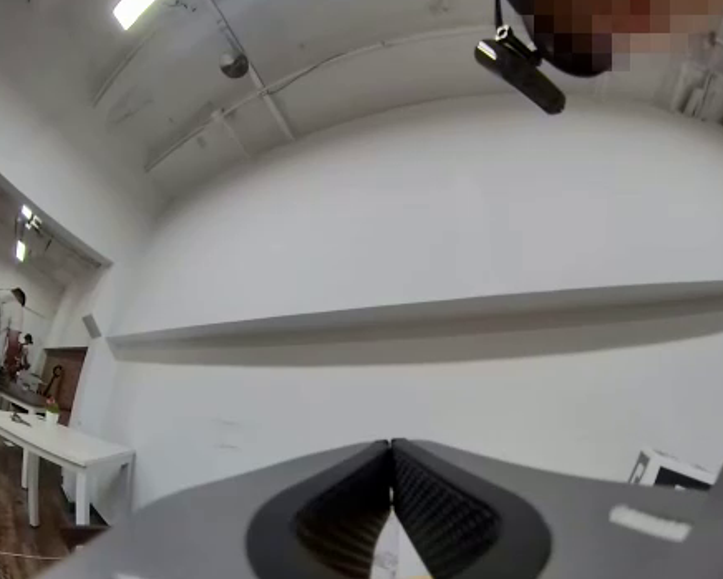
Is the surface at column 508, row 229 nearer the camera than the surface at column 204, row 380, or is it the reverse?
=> The surface at column 508, row 229
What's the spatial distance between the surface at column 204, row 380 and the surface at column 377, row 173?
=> Around 133.2 cm
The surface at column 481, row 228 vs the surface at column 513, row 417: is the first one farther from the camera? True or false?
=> True
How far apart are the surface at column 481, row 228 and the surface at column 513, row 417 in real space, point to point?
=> Around 63.5 cm
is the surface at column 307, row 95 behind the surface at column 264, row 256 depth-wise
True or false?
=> True
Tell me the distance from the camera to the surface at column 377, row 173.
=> Around 118.8 cm
